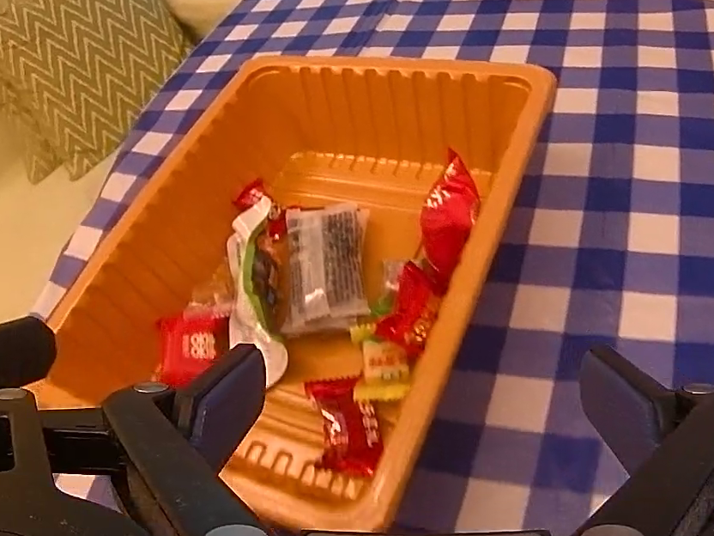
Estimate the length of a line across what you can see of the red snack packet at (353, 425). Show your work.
Physical span ~ 2.5 cm
Endpoints: (324, 432), (377, 421)
Span in the image = sqrt((377 - 324)**2 + (432 - 421)**2) = 54 px
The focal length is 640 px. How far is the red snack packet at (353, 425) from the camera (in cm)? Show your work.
Depth = focal length * physical span / span in the image = 640 * 2.5 / 54 = 29.6 cm
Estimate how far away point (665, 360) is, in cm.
28.4
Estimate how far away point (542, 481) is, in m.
0.26
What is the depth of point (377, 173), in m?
0.42
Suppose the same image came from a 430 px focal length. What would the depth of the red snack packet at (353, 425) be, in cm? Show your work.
Depth = focal length * physical span / span in the image = 430 * 2.5 / 54 = 19.9 cm
